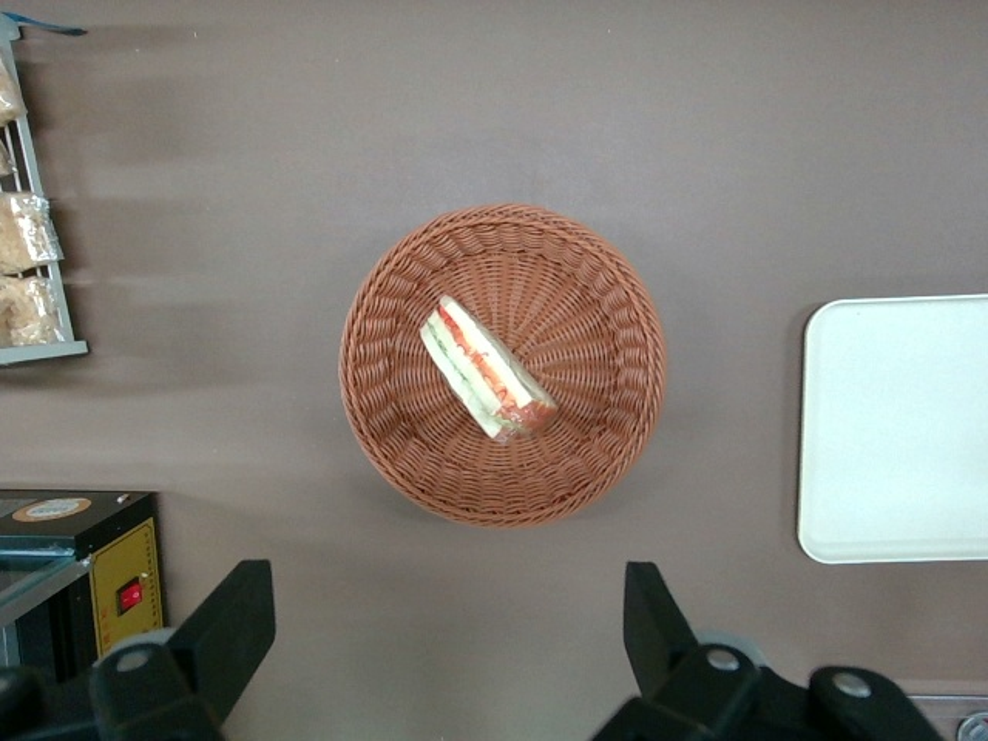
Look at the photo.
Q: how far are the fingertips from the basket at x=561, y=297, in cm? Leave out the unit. 42.8
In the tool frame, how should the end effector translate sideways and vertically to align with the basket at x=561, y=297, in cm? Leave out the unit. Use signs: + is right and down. (7.4, -6.1)
